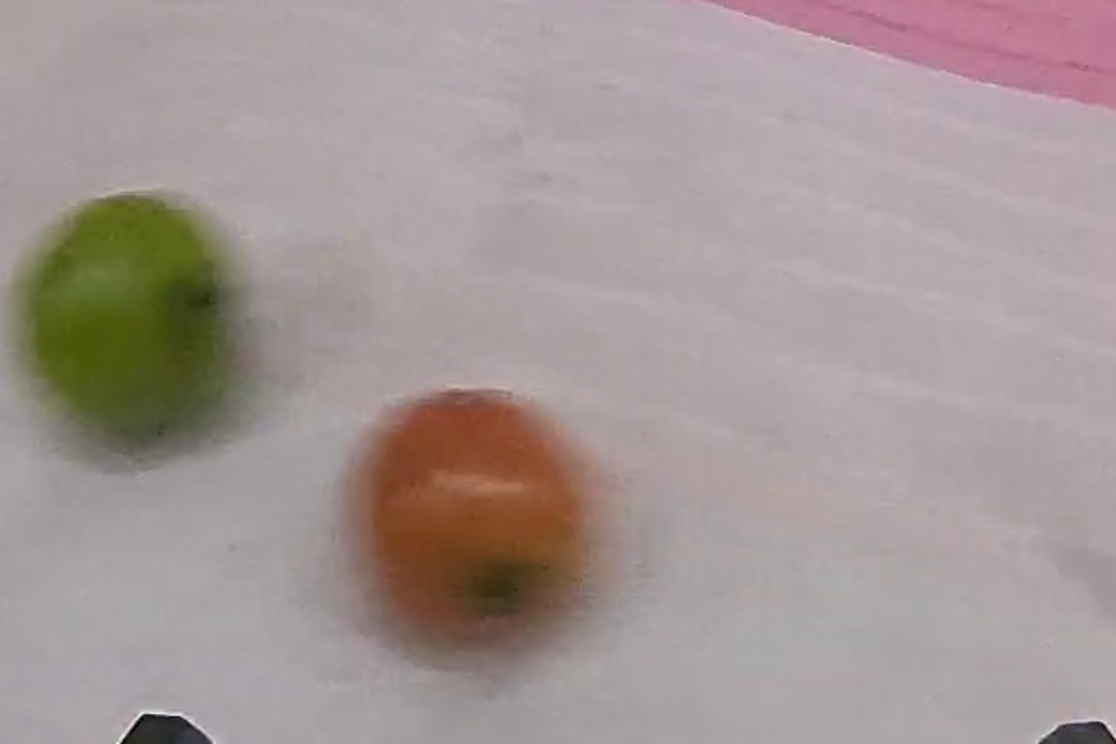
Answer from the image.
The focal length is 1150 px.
If the green fruit seen at [131, 313] is dragged toward the red fruit seen at [478, 518], which side of the green fruit seen at [131, 313] leads, right or left?
Right.
If the photo is revealed on screen with a downward wipe, which of the red fruit seen at [478, 518] or the green fruit seen at [131, 313] shows up first?
The green fruit.
To approach the red fruit seen at [478, 518] from the side away from the green fruit seen at [131, 313], do I come in from the right or left, in the camera view?
Right.
If this photo were flipped upside down, would the green fruit seen at [131, 313] appear above the red fruit seen at [478, 518]?
No.
